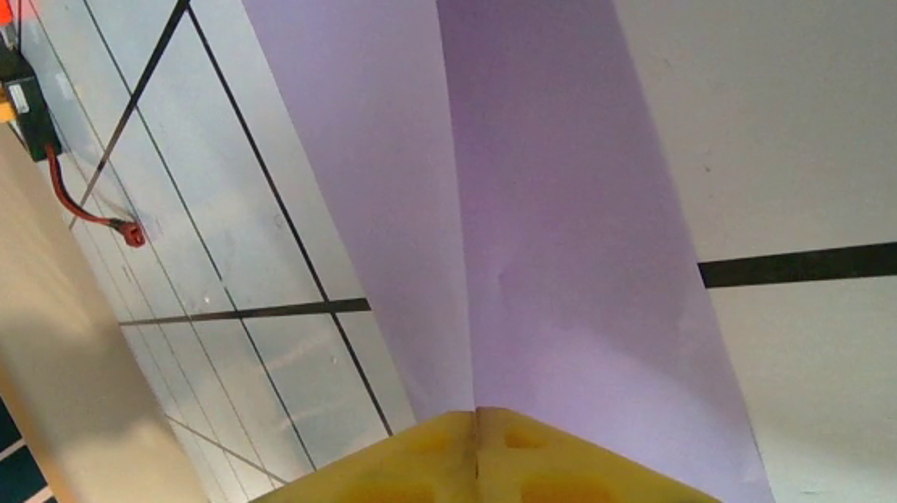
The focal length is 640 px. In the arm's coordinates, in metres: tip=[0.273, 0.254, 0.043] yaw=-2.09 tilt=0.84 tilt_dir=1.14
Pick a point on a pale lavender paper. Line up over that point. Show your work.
Pale lavender paper: pixel (505, 212)
Spot straight below the gripper: (598, 350)
Offset right in the picture ≈ -0.022 m
Offset up in the picture ≈ 0.018 m
Picture right, in the arm's axes = (cos(yaw), sin(yaw)) = (cos(-2.09), sin(-2.09)) = (-0.496, -0.868)
Picture up, in the arm's axes = (-sin(yaw), cos(yaw)) = (0.868, -0.496)
Move = offset right × picture right + offset up × picture up = -0.022 × (-0.496, -0.868) + 0.018 × (0.868, -0.496) = (0.027, 0.010) m
Target = tip + move = (0.273, 0.254) + (0.027, 0.010) = (0.300, 0.264) m
Length of the move = √(0.027² + 0.010²) = 0.029 m
Already lined up (within 0.02 m)? 0.029 ≥ 0.02, so no
